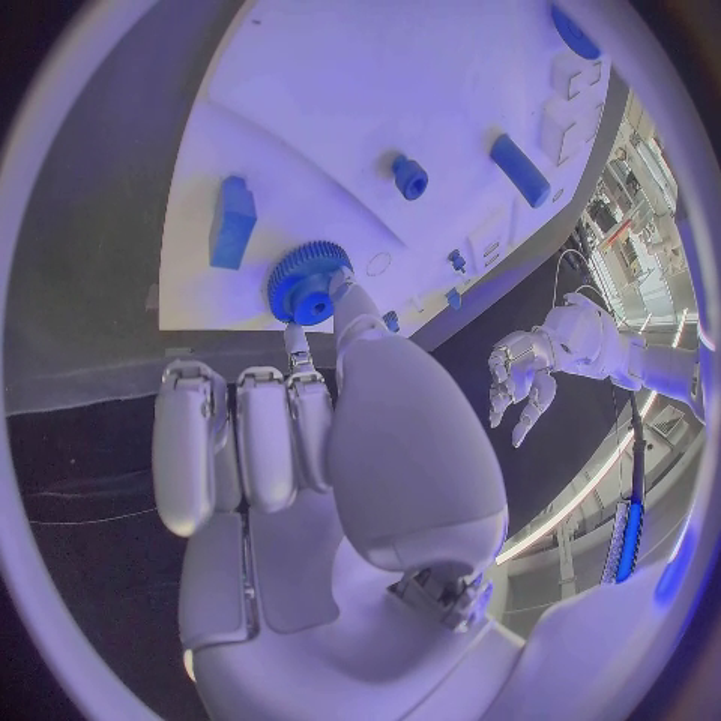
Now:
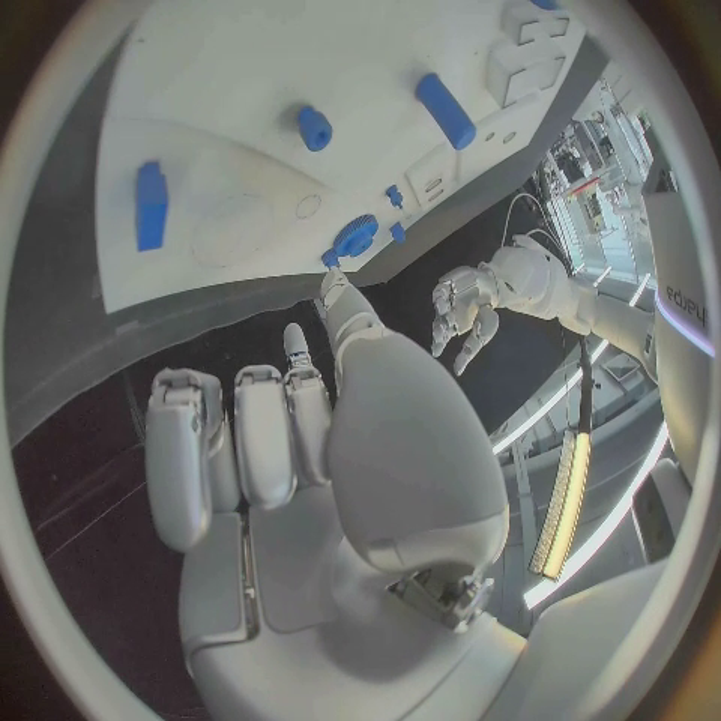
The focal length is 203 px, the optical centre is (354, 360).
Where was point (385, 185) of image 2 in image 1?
[449, 249]
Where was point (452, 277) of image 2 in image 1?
[507, 342]
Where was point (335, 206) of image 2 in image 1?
[403, 267]
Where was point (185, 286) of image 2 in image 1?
[248, 324]
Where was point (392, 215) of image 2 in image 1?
[452, 280]
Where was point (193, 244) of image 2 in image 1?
[264, 281]
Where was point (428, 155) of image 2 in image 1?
[489, 218]
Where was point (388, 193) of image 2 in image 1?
[451, 257]
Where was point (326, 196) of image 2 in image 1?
[397, 255]
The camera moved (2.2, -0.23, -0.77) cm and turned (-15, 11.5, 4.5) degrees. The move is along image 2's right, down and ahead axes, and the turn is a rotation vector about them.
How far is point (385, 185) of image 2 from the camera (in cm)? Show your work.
Same point in image 1: (449, 249)
Lens distortion: too large to triangulate
Estimated depth ≈ 17.9 cm
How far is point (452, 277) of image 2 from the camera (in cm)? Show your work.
Same point in image 1: (507, 342)
Lens distortion: too large to triangulate
Estimated depth ≈ 32.4 cm
